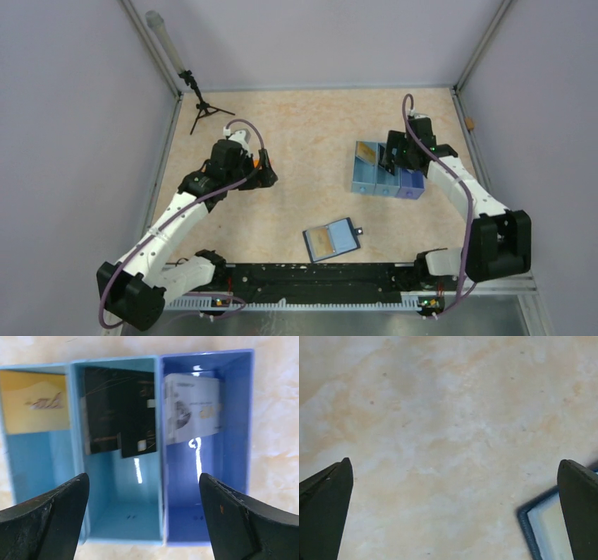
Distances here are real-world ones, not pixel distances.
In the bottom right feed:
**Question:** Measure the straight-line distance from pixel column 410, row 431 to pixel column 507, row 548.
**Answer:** about 6.2 inches

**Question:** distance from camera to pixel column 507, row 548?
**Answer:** about 14.1 inches

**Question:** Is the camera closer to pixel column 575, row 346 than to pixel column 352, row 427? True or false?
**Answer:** false

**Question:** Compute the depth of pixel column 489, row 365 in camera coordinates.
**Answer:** about 12.3 inches

